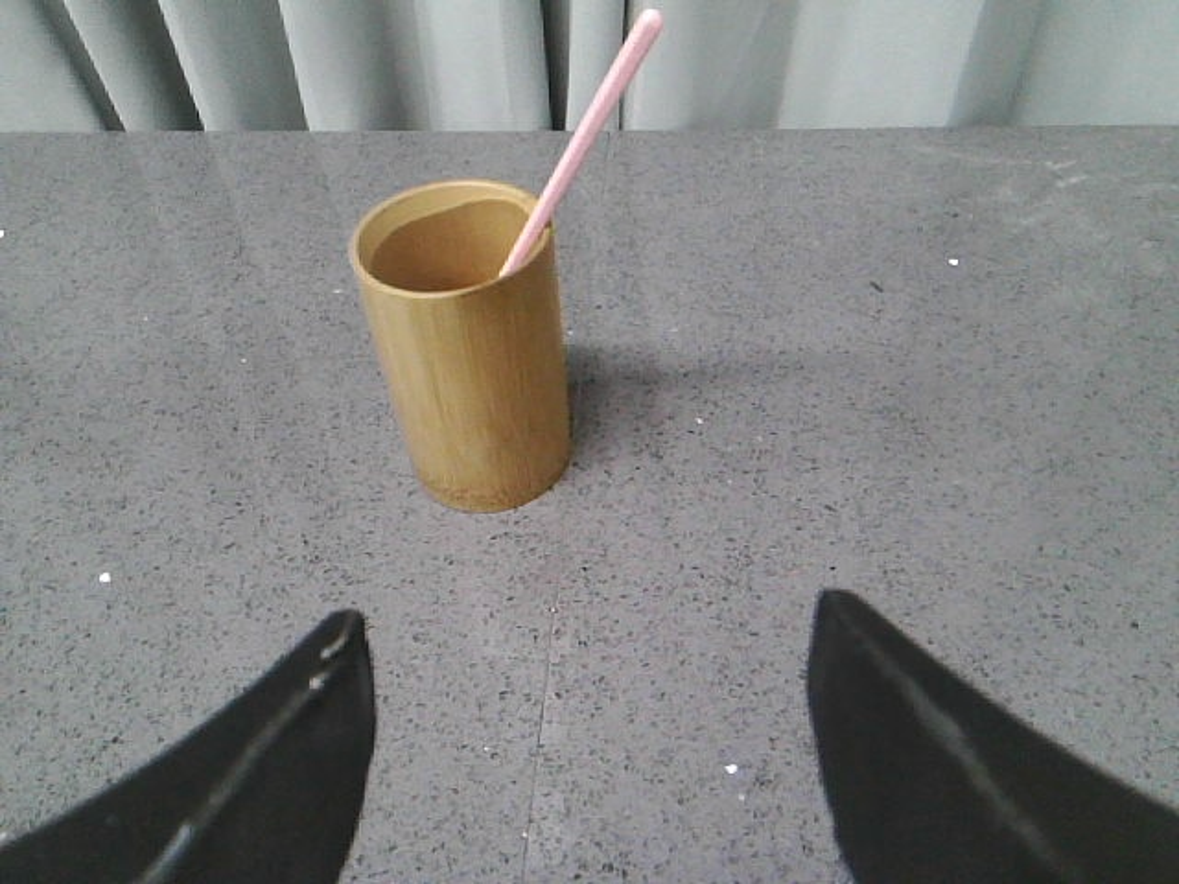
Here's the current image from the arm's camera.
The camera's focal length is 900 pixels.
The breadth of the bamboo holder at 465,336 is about 7.5 centimeters.
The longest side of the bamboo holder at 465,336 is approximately 14.8 centimeters.
